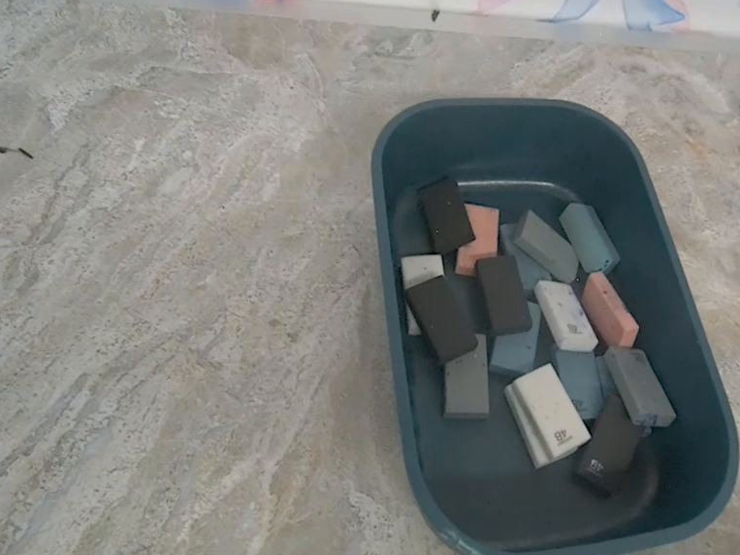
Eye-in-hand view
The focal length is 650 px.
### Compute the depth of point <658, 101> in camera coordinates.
Around 486 mm.

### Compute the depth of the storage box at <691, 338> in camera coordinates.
Around 324 mm.

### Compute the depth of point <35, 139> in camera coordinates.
Around 436 mm.

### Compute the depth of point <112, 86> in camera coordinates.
Around 458 mm.

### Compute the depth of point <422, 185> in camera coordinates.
Around 421 mm.

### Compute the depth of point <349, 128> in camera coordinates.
Around 453 mm.

